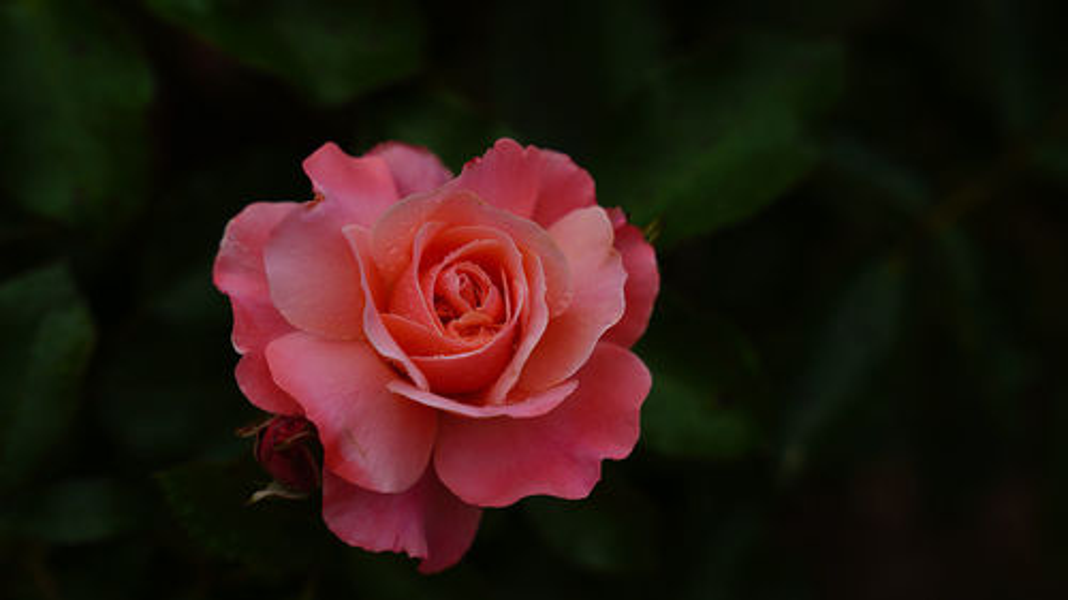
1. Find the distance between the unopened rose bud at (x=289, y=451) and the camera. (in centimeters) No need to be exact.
27 cm
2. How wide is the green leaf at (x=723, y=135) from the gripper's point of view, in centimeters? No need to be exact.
4 cm
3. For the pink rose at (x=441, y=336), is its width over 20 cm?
no
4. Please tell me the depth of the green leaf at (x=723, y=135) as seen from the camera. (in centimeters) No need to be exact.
37 cm
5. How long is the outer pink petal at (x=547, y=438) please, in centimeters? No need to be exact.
4 cm
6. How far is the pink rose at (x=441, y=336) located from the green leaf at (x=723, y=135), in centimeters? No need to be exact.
13 cm
